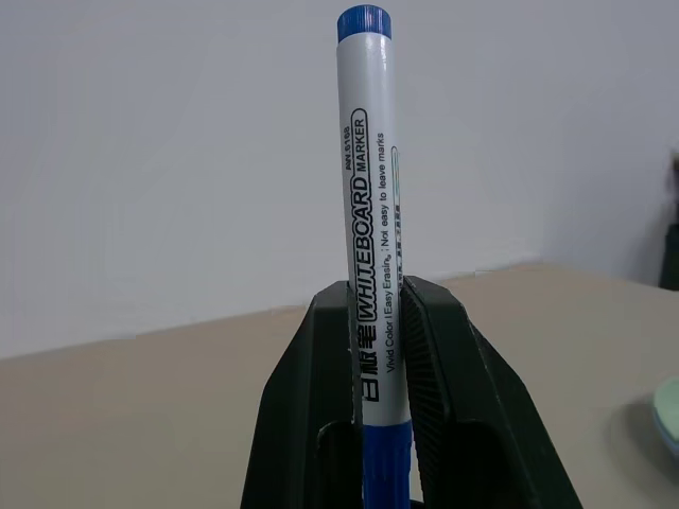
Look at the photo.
> How far is point (435, 382) from me, looking through this camera? Use mm.
approx. 63 mm
> Looking at this photo, is point (490, 373) or point (390, 388) farther from where the picture was taken?
point (390, 388)
> What is the distance between the camera and point (607, 435)? Use mm.
approx. 336 mm
